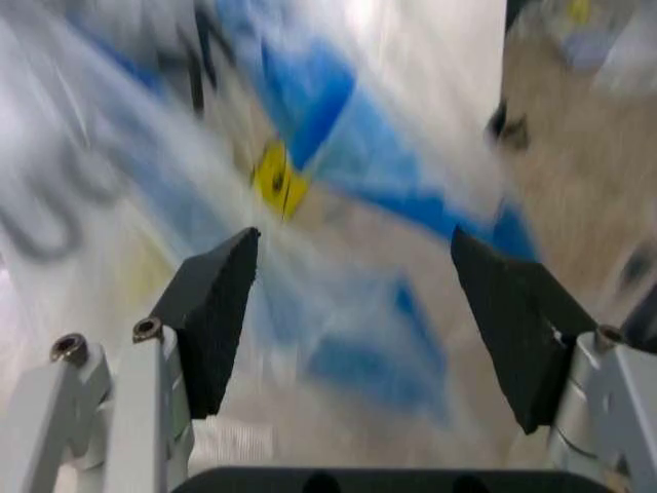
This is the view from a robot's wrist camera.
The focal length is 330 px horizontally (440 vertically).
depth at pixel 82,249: 21.8cm
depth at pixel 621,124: 63.8cm
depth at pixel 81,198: 20.8cm
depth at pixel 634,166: 59.2cm
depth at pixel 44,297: 21.5cm
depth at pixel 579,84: 71.3cm
